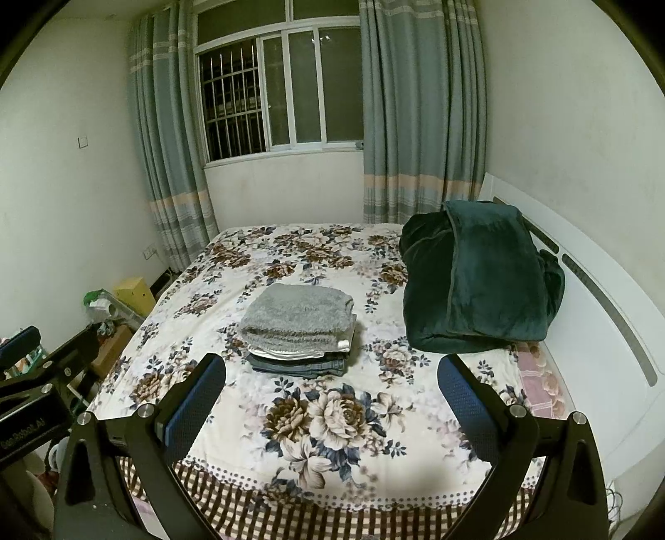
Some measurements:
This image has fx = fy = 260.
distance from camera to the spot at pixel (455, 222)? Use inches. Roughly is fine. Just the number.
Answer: 38
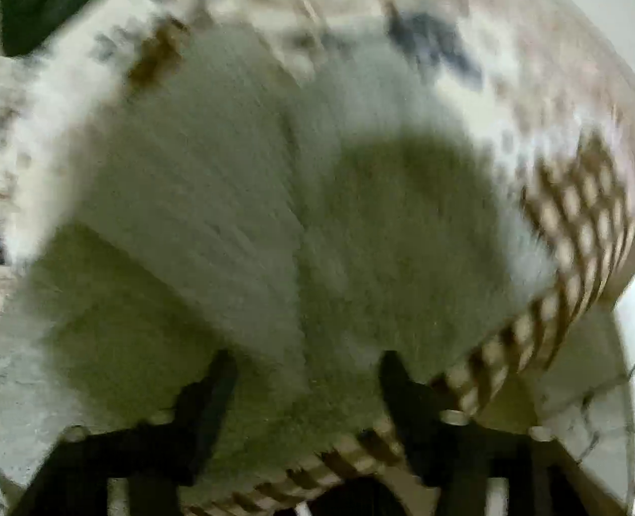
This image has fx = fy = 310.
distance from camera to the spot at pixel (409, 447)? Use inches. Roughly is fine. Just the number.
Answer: 3
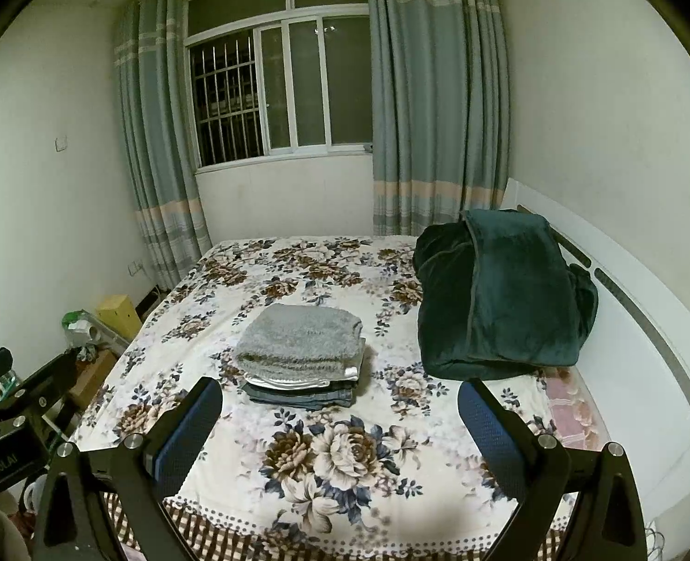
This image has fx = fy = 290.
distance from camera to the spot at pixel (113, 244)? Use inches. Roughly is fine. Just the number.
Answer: 66
